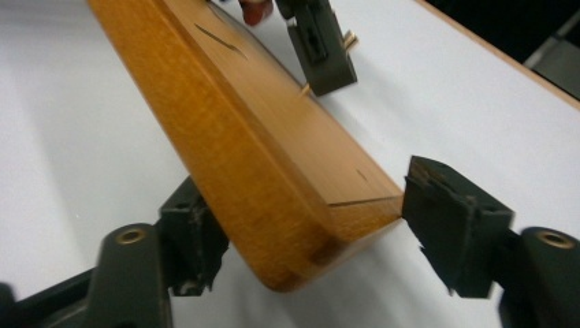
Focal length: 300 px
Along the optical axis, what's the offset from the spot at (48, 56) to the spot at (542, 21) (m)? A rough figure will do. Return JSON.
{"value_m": 1.10}
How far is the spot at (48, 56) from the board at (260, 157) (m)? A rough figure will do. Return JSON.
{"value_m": 0.20}
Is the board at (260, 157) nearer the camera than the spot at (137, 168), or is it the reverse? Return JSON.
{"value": "board at (260, 157)"}
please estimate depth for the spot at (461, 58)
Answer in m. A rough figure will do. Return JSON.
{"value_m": 0.32}
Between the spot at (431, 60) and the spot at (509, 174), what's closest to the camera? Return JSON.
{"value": "spot at (509, 174)"}
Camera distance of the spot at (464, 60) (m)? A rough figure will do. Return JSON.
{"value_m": 0.32}
